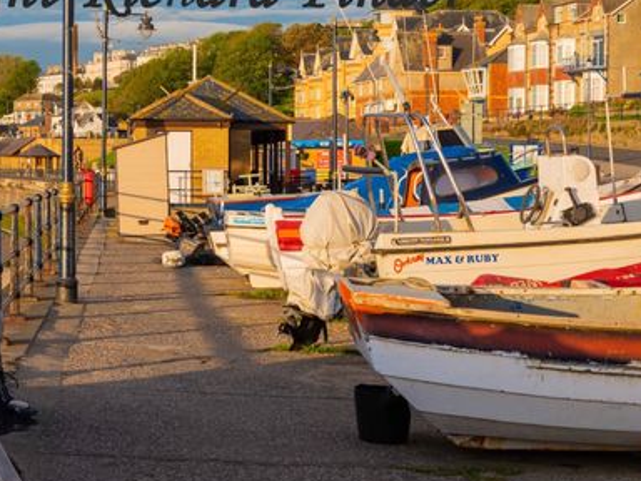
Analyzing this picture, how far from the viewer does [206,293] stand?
18829mm

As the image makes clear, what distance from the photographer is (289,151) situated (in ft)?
122

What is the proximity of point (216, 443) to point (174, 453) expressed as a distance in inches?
17.5

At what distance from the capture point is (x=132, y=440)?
8.57 metres

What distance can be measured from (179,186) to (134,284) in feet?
49.6

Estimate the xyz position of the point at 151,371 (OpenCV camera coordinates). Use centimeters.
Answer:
(-149, 115, 1153)

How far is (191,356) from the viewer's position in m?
12.5

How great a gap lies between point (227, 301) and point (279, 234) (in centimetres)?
114

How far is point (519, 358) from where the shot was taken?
8298 millimetres

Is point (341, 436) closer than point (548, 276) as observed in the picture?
Yes

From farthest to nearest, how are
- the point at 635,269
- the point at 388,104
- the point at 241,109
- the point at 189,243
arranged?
the point at 388,104, the point at 241,109, the point at 189,243, the point at 635,269

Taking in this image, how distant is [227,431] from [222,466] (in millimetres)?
1119

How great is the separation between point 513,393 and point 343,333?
21.4ft

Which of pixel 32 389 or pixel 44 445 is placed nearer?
pixel 44 445

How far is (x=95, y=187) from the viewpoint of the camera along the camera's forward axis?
45.9 m

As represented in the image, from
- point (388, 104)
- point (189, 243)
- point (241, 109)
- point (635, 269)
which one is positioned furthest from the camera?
point (388, 104)

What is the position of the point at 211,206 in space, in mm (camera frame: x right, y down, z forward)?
(-2165, -678, 26061)

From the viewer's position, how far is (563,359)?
8272mm

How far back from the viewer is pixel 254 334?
47.0 ft

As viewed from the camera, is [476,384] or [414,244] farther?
[414,244]

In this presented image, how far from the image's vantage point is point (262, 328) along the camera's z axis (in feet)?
49.0

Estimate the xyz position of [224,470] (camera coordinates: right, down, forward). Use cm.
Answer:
(-57, 136, 781)

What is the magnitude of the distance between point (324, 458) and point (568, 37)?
74.5 metres
